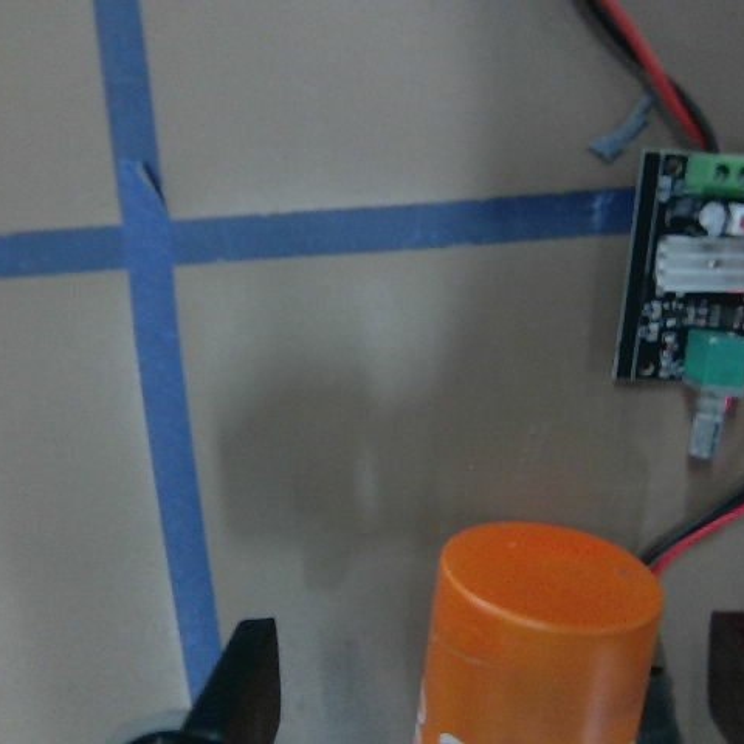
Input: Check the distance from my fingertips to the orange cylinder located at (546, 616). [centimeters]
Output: about 3.1 cm
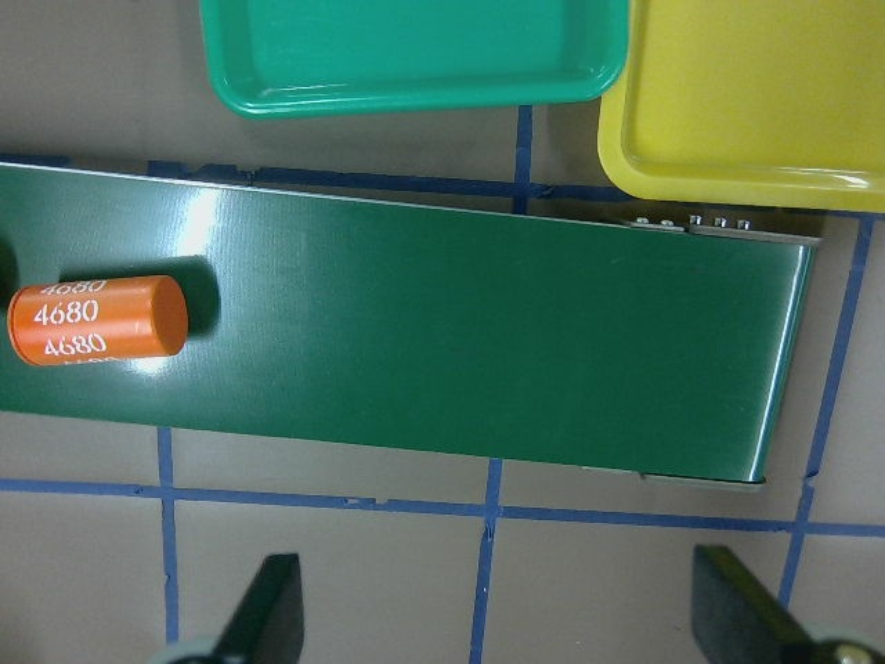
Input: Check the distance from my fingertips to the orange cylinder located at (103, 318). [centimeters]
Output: about 28.2 cm
